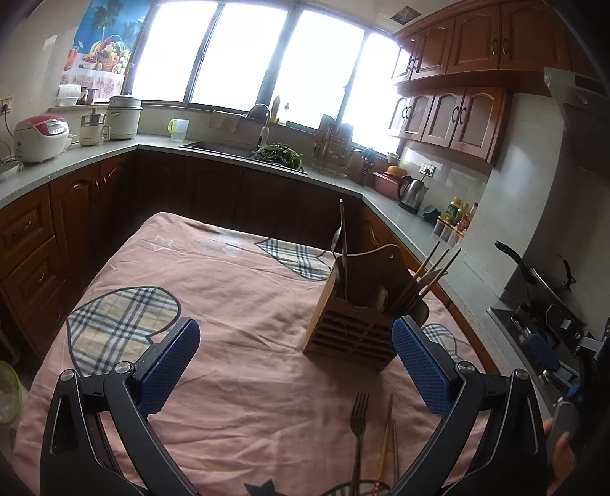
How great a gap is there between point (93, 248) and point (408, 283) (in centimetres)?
137.4

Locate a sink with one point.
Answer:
(221, 147)

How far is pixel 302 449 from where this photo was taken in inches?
7.80

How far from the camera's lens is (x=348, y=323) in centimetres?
29.8

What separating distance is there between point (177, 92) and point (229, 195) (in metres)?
1.27

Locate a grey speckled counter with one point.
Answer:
[76,160]

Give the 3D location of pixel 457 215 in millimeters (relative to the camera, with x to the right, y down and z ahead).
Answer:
(962, -203, 1131)

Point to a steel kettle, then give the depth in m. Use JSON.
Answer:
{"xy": [412, 191], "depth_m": 1.387}

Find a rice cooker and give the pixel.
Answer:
[40, 137]

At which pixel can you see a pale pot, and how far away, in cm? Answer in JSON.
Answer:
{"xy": [123, 116], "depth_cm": 101.3}

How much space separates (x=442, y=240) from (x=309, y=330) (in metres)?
1.04

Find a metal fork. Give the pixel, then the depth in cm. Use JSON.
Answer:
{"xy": [358, 427], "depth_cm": 23.7}

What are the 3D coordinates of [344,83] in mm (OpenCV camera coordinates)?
(443, -1453, 1641)

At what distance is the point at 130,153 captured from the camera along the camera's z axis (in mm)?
1065

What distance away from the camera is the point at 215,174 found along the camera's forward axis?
124.4 cm

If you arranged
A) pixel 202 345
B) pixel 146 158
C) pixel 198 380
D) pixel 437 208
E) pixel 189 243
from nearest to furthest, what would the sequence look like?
pixel 198 380 < pixel 202 345 < pixel 189 243 < pixel 146 158 < pixel 437 208

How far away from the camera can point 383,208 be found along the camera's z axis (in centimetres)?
119.7

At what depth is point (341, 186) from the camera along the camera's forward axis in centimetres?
133.5

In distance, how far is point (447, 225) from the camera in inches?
41.00

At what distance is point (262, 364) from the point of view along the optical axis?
0.30 metres

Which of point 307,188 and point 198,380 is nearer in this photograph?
point 198,380

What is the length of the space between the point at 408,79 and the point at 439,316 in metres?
1.58

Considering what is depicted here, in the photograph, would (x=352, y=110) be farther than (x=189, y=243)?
Yes
